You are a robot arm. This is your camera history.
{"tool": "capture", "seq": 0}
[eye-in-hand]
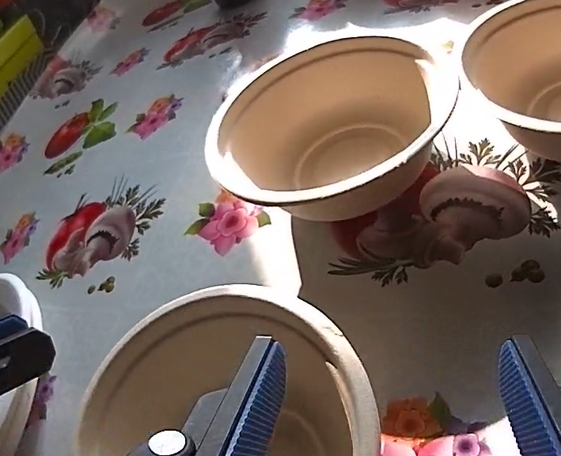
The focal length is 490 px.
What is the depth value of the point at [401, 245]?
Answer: 23 centimetres
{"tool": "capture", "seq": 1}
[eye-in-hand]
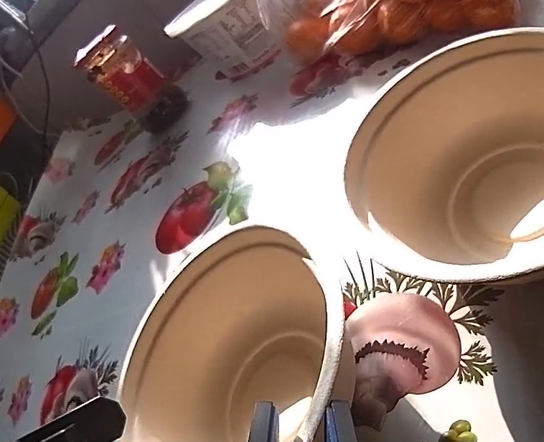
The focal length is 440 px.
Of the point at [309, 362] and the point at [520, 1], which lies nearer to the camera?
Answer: The point at [309, 362]
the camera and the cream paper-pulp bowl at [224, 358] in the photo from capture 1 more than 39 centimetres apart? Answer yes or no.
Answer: No
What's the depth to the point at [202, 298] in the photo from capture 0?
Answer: 20 centimetres
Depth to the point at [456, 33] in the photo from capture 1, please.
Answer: 28 centimetres
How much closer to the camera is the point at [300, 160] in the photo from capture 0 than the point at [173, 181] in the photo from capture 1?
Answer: 11 centimetres
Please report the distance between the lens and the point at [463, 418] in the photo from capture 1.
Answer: 14 centimetres
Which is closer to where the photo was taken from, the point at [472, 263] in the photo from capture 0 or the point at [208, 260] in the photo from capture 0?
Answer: The point at [472, 263] in the photo from capture 0
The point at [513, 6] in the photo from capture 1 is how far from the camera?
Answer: 24 centimetres
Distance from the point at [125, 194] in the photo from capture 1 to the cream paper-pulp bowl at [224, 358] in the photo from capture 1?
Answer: 31 centimetres
